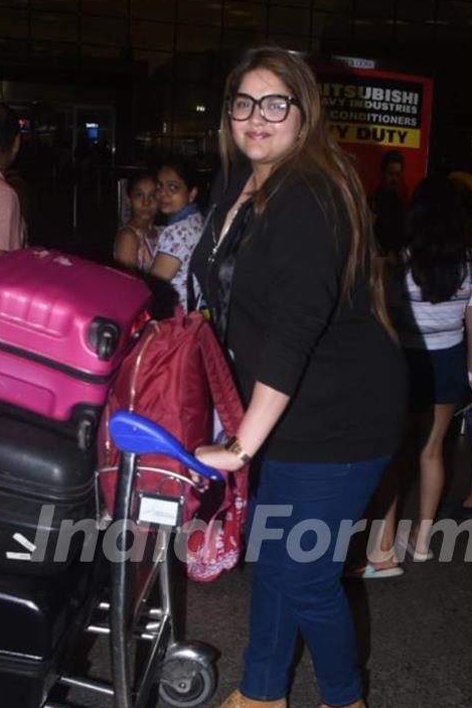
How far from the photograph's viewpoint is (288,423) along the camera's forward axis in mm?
2375

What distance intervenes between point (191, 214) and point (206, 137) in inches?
600

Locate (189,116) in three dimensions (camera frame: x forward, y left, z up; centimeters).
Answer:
(1925, 102, 526)

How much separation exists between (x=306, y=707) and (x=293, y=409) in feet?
4.38

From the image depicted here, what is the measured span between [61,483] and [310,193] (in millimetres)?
932

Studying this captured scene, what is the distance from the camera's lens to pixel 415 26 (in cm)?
1913

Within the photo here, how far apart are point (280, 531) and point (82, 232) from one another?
16810 millimetres

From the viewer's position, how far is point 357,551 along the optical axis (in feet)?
14.1

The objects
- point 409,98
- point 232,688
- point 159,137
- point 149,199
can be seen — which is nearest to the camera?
point 232,688

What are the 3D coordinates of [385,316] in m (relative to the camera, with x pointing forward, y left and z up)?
(2.39, -0.42, 0.10)

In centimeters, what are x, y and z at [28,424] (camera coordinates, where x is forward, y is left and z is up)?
(208, 50, -17)

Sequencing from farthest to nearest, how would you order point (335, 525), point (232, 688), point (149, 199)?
point (149, 199), point (232, 688), point (335, 525)

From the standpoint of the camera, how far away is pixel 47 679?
2.21 m

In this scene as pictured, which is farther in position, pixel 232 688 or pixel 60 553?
pixel 232 688

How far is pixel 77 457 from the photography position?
2048 mm

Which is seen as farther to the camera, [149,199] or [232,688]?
[149,199]

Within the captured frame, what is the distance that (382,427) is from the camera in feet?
7.90

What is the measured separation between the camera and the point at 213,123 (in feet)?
58.1

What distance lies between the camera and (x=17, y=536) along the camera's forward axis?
209cm

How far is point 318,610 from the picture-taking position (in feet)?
8.34

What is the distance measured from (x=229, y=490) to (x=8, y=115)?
2610 mm

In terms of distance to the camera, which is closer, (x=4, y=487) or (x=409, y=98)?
(x=4, y=487)

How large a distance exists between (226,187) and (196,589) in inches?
82.7
